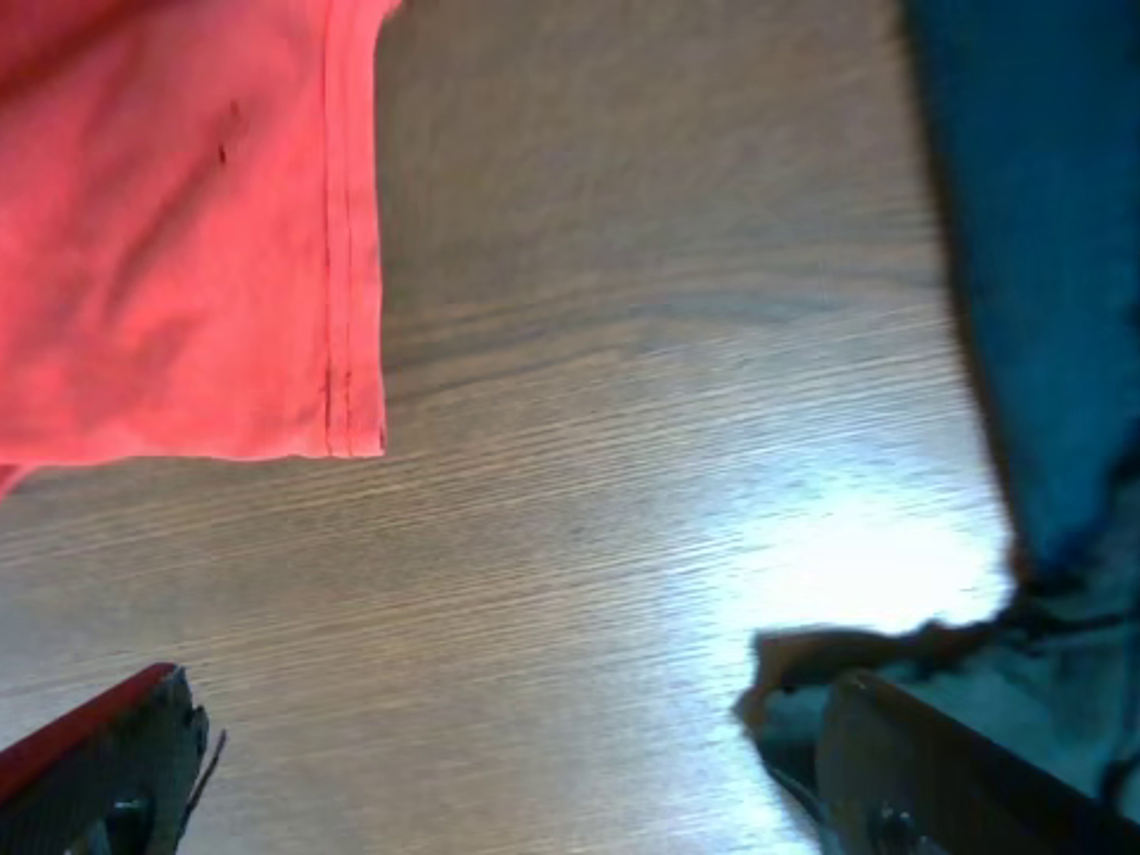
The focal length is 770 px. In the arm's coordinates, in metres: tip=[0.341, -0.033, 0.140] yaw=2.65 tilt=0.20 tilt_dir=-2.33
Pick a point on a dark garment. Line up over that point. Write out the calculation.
Dark garment: pixel (1098, 103)
Spot straight below the gripper: (484, 425)
Error right in the picture ≈ 0.166 m
Error up in the picture ≈ 0.095 m
Picture right, in the arm's axes = (cos(yaw), sin(yaw)) = (cos(2.65), sin(2.65)) = (-0.882, 0.472)
Picture up, in the arm's axes = (-sin(yaw), cos(yaw)) = (-0.472, -0.882)
Move = error right · picture right + error up · picture up = 0.166 · (-0.882, 0.472) + 0.095 · (-0.472, -0.882) = (-0.191, -0.005) m
Goal = tip + move = (0.341, -0.033) + (-0.191, -0.005) = (0.150, -0.038) m
Distance to move = √((-0.191)² + (-0.005)²) = 0.191 m
Lined up already (within 0.02 m)? 0.191 ≥ 0.02, so no
